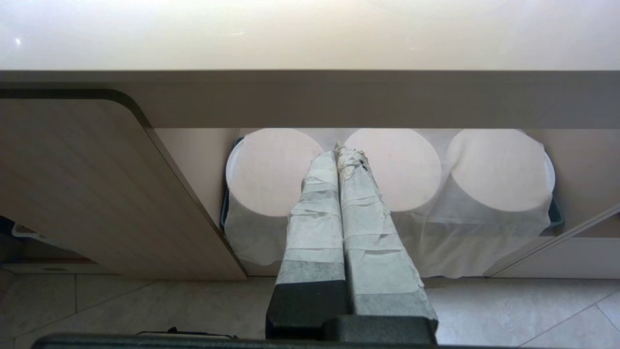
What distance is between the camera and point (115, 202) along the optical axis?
554mm

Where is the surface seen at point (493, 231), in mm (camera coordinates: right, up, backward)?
(426, -129, -718)

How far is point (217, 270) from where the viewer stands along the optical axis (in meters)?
0.936

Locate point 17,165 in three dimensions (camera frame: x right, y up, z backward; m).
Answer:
(-0.430, 0.015, -0.447)

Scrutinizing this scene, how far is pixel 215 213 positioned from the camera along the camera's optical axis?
666 millimetres

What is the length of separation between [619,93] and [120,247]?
96.2 centimetres

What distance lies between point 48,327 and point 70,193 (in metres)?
0.798

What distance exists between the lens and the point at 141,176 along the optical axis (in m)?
0.473

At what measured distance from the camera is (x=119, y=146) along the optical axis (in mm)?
406

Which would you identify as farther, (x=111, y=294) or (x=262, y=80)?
(x=111, y=294)

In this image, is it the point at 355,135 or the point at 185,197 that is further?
the point at 355,135

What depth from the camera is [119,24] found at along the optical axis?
338 millimetres

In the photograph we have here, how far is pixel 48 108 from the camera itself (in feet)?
1.130

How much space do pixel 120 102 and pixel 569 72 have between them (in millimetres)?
474

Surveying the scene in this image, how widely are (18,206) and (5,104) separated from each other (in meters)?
0.332

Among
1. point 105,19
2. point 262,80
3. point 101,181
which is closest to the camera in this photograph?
point 262,80

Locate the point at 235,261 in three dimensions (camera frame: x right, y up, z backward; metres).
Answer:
(-0.210, -0.238, -0.857)

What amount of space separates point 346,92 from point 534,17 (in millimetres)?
236

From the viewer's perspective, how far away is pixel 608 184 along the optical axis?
0.632 metres

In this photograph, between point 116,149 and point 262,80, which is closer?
point 262,80

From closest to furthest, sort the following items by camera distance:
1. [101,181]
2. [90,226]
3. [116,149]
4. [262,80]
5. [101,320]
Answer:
[262,80] < [116,149] < [101,181] < [90,226] < [101,320]

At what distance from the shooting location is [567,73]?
0.310m

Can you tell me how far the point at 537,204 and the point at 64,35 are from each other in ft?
2.931
